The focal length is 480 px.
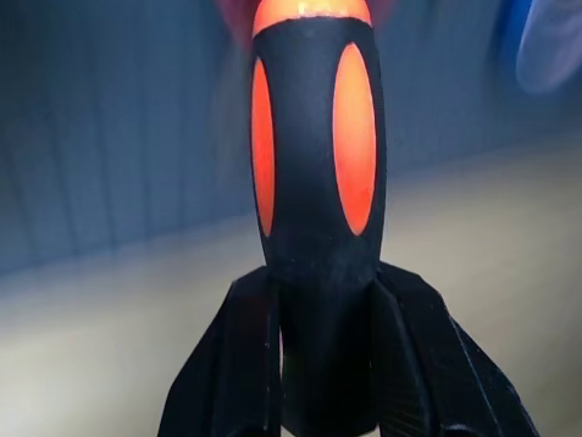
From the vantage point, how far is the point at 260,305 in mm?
78

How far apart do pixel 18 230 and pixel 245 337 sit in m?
0.256

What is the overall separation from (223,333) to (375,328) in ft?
0.090

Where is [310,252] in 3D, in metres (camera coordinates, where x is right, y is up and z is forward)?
(0.003, -0.006, 0.084)

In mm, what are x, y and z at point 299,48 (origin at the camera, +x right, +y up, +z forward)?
(1, 29, 82)

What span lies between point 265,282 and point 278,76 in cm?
3.6

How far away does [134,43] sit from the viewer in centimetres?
24.0

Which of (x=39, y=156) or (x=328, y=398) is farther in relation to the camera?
(x=39, y=156)

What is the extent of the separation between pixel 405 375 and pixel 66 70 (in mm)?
227

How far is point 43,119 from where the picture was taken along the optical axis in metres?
0.242

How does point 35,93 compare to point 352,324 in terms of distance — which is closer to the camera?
point 352,324

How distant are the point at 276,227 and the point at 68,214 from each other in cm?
23.8

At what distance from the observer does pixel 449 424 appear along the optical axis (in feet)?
0.194

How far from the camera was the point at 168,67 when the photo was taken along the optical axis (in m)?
0.256

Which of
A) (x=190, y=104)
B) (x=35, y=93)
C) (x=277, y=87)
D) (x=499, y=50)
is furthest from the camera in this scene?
(x=499, y=50)

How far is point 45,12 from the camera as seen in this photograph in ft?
0.697

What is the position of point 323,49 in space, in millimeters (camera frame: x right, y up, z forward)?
(5, 28, 82)

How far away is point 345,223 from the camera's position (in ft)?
0.273

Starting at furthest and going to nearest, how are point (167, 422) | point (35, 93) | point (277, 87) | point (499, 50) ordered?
1. point (499, 50)
2. point (35, 93)
3. point (277, 87)
4. point (167, 422)

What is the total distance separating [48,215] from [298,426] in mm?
242

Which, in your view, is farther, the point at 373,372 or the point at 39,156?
the point at 39,156

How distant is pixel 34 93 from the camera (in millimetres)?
232

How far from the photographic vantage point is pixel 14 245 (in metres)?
0.282
